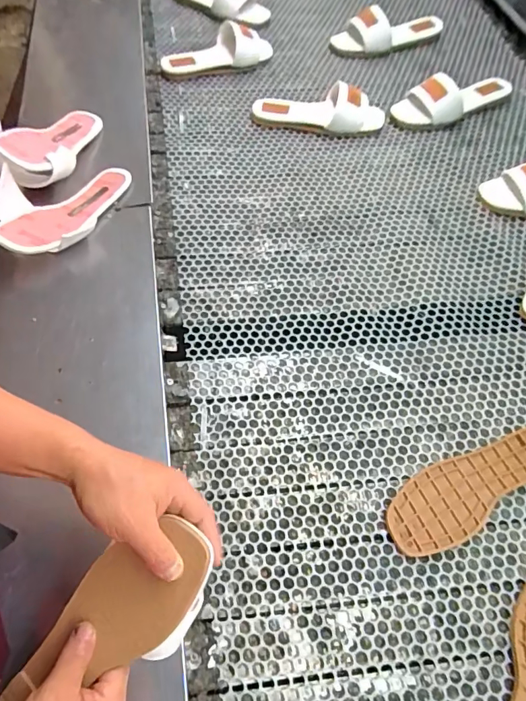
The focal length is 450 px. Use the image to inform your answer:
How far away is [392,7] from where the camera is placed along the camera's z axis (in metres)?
1.29

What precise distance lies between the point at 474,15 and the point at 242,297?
3.499 ft

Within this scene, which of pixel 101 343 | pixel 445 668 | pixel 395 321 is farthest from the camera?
pixel 395 321

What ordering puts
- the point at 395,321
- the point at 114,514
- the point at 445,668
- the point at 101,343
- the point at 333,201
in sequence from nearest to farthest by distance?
the point at 114,514
the point at 445,668
the point at 101,343
the point at 395,321
the point at 333,201

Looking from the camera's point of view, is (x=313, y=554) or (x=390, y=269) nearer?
(x=313, y=554)

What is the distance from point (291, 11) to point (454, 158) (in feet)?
2.14

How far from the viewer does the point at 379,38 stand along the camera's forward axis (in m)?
1.11

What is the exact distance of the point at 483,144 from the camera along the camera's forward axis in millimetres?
964

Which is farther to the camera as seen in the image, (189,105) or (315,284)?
(189,105)

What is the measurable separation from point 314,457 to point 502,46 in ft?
3.77

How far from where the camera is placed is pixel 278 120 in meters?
0.96

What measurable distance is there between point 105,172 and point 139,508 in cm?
63.8

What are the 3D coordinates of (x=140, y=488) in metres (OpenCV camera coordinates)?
(-0.097, 0.109, 0.335)

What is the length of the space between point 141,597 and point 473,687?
0.36m

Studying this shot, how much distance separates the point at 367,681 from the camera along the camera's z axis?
435 millimetres

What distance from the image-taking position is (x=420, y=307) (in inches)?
28.28

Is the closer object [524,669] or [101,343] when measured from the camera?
[524,669]

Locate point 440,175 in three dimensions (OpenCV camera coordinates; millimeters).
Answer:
(321, -314, 916)

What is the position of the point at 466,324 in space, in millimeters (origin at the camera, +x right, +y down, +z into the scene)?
(292, -32, 701)

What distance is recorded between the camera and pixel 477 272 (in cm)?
77.5

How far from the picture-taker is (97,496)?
322 millimetres

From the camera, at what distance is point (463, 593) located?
496 mm

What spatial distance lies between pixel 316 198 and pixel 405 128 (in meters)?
0.29
